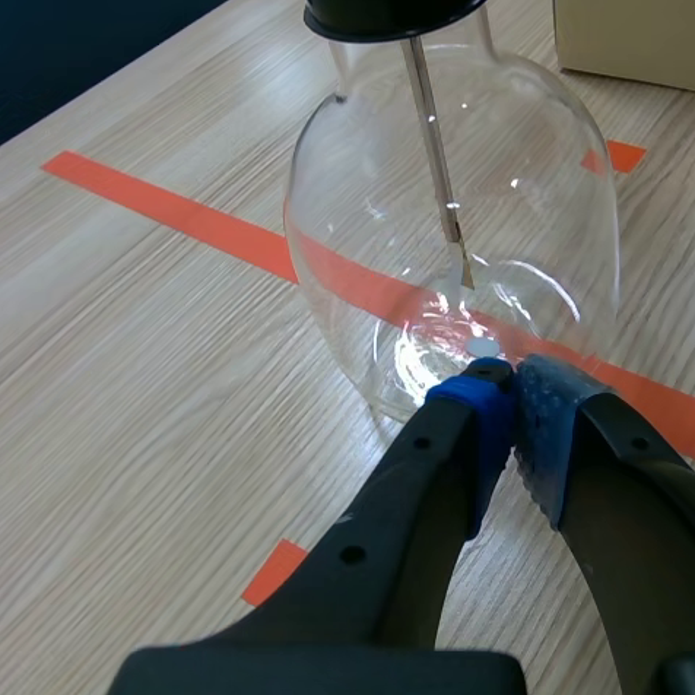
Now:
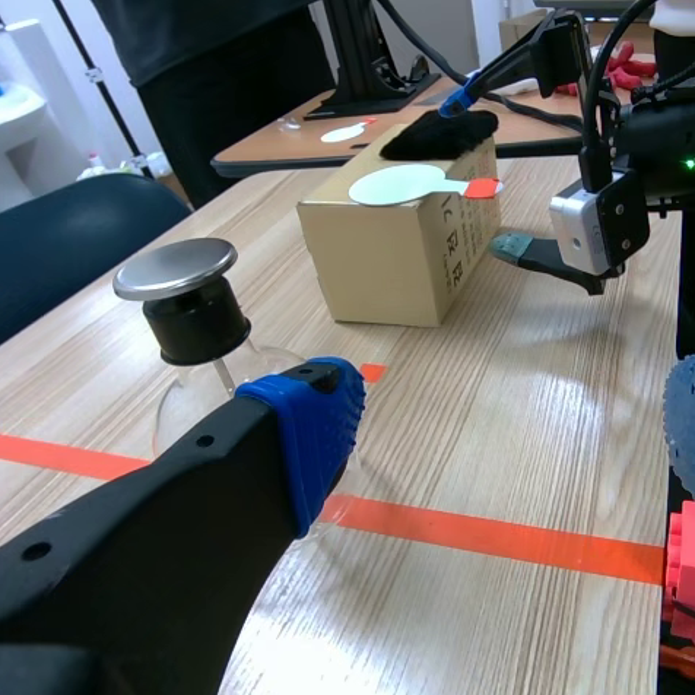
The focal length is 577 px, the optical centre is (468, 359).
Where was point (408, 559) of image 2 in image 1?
hidden
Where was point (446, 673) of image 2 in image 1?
out of view
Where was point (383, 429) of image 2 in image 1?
[642, 251]
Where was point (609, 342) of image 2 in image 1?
out of view
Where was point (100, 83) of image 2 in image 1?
out of view
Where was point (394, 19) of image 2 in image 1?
out of view
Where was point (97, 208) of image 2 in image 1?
out of view
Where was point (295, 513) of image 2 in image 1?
on the gripper
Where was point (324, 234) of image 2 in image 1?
out of view
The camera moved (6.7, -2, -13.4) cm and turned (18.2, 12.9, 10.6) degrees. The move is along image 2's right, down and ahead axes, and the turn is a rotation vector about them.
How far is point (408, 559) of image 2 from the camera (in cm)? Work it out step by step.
In image 1: hidden, so can't triangulate
Depth by eye: about 28.6 cm
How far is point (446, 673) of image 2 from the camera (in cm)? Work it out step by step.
In image 1: out of view, so can't triangulate
Depth by eye: about 24.0 cm
